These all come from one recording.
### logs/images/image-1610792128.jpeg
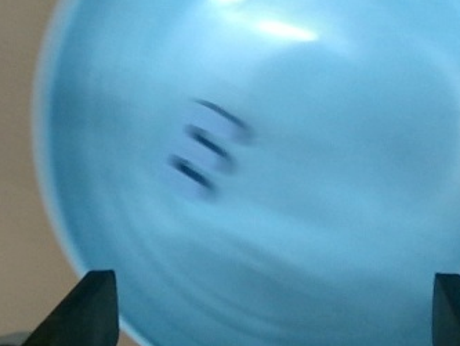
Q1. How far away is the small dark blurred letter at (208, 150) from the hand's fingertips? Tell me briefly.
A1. Roughly 0.065 meters.

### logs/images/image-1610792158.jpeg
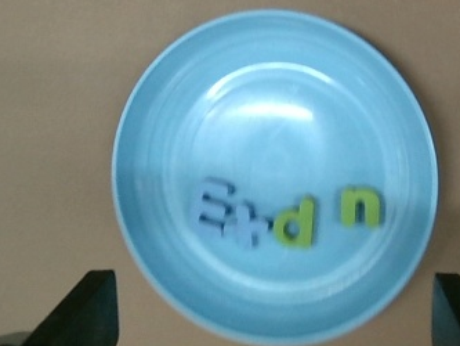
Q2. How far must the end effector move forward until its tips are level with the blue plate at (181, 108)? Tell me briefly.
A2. The blue plate at (181, 108) is 0.184 meters ahead.

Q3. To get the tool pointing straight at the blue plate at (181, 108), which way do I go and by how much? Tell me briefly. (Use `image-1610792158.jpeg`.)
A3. Shift it 0.071 meters left and 0.041 meters up.

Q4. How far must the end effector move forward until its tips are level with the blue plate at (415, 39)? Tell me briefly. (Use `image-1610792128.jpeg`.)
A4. Around 0.042 meters to go.

